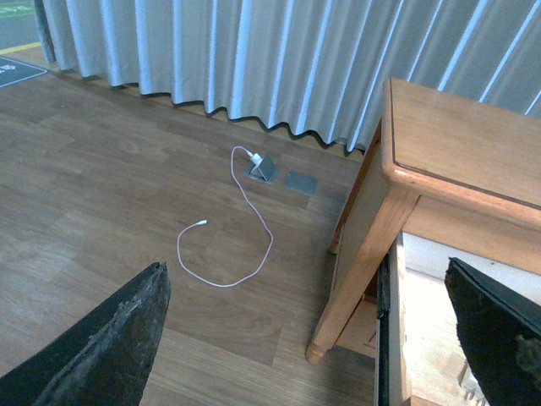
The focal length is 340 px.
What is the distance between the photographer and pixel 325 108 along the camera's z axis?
4.876 feet

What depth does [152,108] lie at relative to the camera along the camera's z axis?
1.583m

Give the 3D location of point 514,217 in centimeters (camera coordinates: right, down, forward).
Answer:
(28.1, 1.1, 38.4)

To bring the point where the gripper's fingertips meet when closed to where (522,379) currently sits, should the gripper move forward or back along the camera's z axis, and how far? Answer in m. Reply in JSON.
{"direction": "back", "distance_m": 0.029}

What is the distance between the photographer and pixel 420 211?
426 millimetres

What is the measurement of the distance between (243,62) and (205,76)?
7.37 inches

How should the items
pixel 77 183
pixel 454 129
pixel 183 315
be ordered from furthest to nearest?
1. pixel 77 183
2. pixel 183 315
3. pixel 454 129

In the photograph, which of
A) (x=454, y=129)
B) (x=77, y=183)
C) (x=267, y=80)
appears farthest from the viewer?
(x=267, y=80)

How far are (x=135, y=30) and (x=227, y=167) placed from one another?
755mm

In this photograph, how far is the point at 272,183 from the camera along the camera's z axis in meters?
1.266

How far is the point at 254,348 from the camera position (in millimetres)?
735

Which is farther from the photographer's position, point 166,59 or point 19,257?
point 166,59

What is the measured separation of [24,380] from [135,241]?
0.920 metres

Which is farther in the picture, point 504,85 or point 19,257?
point 504,85

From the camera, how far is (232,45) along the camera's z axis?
1.376 metres

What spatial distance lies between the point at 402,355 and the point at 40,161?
122.4cm

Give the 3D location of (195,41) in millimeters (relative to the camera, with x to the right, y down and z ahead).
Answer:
(-316, -706, 1418)

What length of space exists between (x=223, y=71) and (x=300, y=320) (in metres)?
1.130

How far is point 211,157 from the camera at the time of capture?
1332mm

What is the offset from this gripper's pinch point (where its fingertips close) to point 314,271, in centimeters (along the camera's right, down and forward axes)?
(11.4, 15.7, 84.5)

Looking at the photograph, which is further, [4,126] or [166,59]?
[166,59]

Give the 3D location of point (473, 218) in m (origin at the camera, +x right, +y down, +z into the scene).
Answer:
(0.251, 0.013, 0.413)

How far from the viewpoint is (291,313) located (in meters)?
0.825

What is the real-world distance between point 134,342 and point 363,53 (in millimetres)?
1429

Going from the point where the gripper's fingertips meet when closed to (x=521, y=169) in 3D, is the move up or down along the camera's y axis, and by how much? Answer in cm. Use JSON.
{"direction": "up", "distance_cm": 7.4}

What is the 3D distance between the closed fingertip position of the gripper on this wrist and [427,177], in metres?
0.343

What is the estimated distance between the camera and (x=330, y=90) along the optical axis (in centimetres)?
142.9
